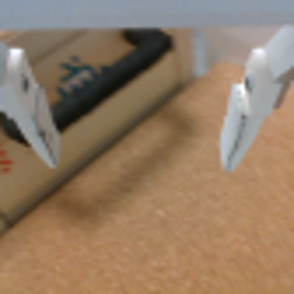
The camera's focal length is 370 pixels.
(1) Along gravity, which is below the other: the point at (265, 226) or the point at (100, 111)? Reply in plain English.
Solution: Of the point at (265, 226) and the point at (100, 111), the point at (265, 226) is lower.
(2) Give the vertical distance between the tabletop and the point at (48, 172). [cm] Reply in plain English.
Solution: Measured up from the tabletop, the point at (48, 172) is at 2.8 centimeters.
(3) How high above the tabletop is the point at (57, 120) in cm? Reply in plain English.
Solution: Measured up from the tabletop, the point at (57, 120) is at 14.8 centimeters.
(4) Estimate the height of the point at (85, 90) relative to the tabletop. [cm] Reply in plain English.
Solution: The point at (85, 90) is 15.4 centimeters above the tabletop.
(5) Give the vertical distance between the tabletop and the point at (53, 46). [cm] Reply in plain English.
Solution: The point at (53, 46) is 17.8 centimeters above the tabletop.
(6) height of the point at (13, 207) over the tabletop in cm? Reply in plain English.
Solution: Relative to the tabletop, the height of the point at (13, 207) is 1.8 centimeters.
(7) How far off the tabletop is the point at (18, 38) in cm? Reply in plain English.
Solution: Relative to the tabletop, the height of the point at (18, 38) is 20.7 centimeters.
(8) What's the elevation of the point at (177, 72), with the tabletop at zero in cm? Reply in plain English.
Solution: Measured up from the tabletop, the point at (177, 72) is at 2.6 centimeters.
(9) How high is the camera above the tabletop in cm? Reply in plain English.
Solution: The camera is 39.2 centimeters above the tabletop.
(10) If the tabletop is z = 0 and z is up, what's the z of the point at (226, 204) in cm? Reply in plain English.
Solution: Relative to the tabletop, the height of the point at (226, 204) is 0.0 centimeters.
